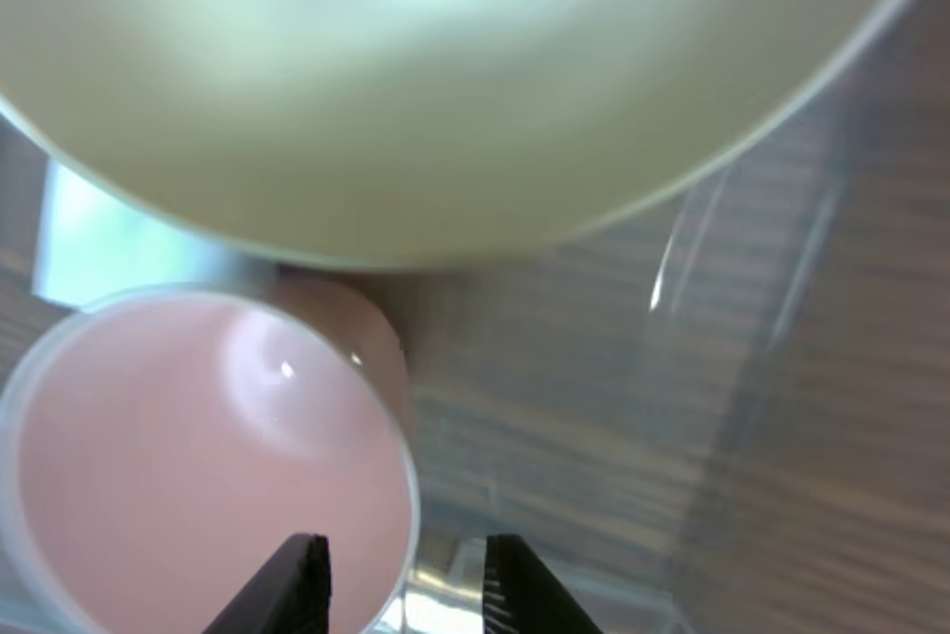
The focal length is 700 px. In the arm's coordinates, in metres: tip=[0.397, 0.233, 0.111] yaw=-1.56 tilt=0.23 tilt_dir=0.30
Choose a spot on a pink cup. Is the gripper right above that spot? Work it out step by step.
Pink cup: at (201, 430)
Going straight down, the gripper lands at: (420, 361)
Offset right in the image ≈ -0.057 m
Offset up in the image ≈ -0.013 m
Image right, in the arm's axes = (cos(yaw), sin(yaw)) = (cos(-1.56), sin(-1.56)) = (0.011, -1.000)
Image up, in the arm's axes = (-sin(yaw), cos(yaw)) = (1.000, 0.011)
Move = offset right * image right + offset up * image up = -0.057 * (0.011, -1.000) + (-0.013) * (1.000, 0.011) = (-0.014, 0.057) m
New position = tip + move = (0.397, 0.233) + (-0.014, 0.057) = (0.383, 0.290) m
Length of the move = sqrt((-0.014)^2 + 0.057^2) = 0.059 m
Lined up (within 0.02 m)? 0.059 >= 0.02, so no
